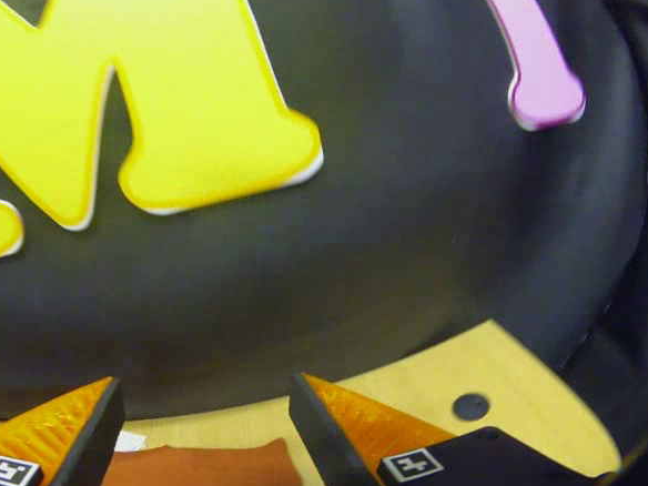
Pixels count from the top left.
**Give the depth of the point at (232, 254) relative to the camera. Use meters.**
0.276 meters

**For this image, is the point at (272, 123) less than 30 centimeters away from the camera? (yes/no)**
yes

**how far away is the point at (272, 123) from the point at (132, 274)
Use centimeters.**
17.2 centimeters

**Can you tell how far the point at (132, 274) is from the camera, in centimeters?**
25.2 centimeters

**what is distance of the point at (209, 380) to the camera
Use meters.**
0.365 meters

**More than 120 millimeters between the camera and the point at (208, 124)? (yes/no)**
yes

